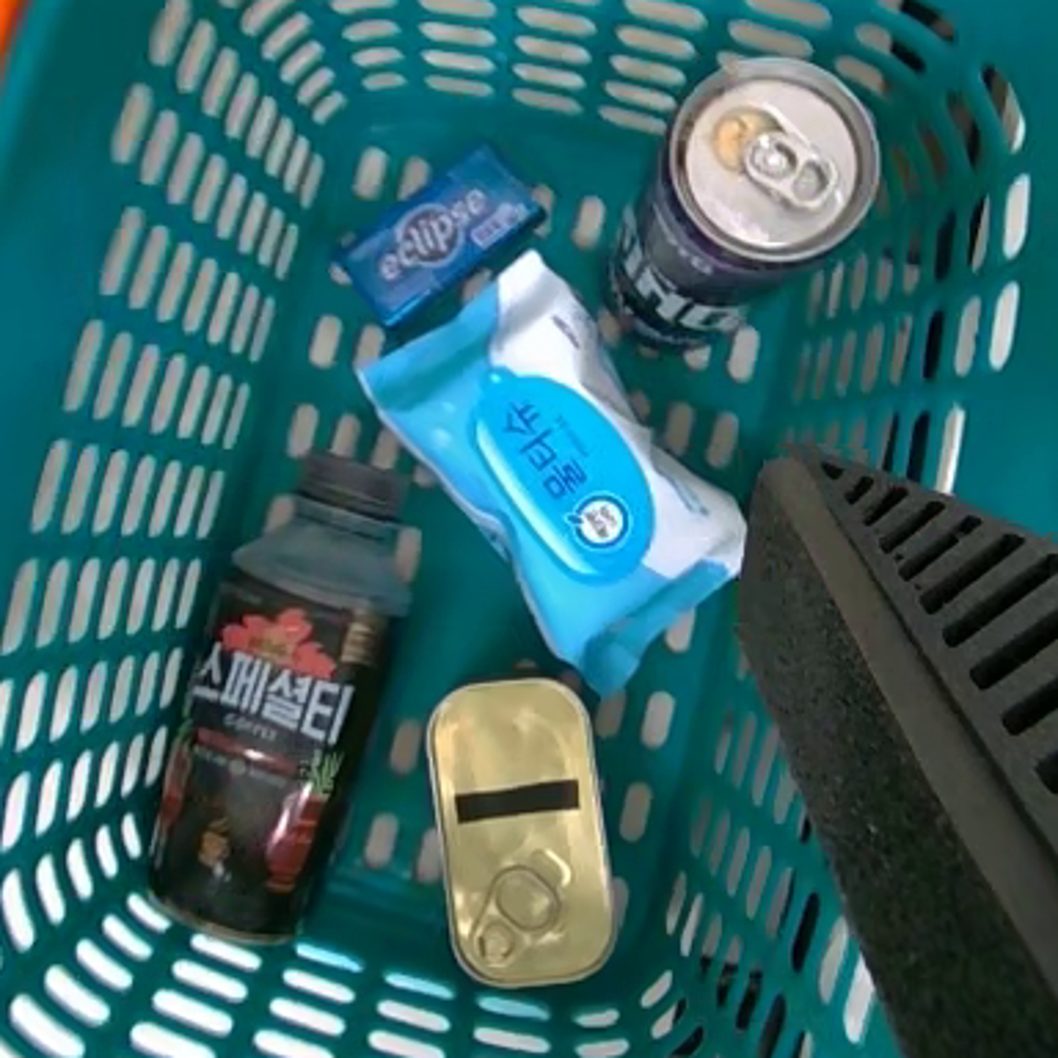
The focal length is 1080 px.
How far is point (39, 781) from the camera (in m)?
0.323
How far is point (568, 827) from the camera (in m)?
0.364
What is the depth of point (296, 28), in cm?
35.9
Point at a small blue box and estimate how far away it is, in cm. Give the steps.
Position in the image: (439, 238)
Opposite edges: (363, 301), (526, 187)
Size in the image = sqrt((526 - 363)^2 + (301 - 187)^2) = 199 px
Physical size: about 7.6 cm
Distance = focal length * physical size / size in the image = 1080 * 7.6 / 199 = 41.2 cm
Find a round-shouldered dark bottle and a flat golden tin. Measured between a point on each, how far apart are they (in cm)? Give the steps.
Round-shouldered dark bottle: at (279, 709), depth: about 35.5 cm
Flat golden tin: at (522, 833), depth: about 36.5 cm
Gap in the image plane: about 9.3 cm
Depth gap = 36.5 - 35.5 = 1.0 cm
Distance = sqrt(gap in the image plane^2 + depth gap^2) = sqrt(9.3^2 + 1.0^2) = 9.4 cm
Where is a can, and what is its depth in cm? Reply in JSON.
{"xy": [745, 202], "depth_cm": 28.1}
